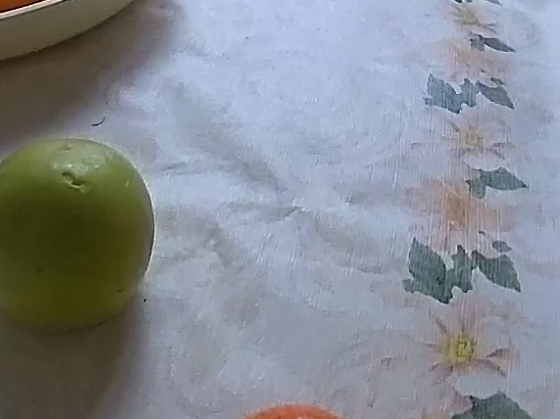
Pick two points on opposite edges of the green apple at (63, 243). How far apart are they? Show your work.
Actual size ~ 5.0 cm
Opposite edges: (63, 139), (63, 328)
Size in the image = 328 - 139 = 189 px
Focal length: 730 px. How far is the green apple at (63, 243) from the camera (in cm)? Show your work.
Depth = focal length * actual size / size in the image = 730 * 5.0 / 189 = 19.3 cm
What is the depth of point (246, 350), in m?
0.20
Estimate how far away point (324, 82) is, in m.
0.28
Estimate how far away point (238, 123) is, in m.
0.26
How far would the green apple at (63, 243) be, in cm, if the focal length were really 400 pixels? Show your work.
Depth = focal length * actual size / size in the image = 400 * 5.0 / 189 = 10.6 cm
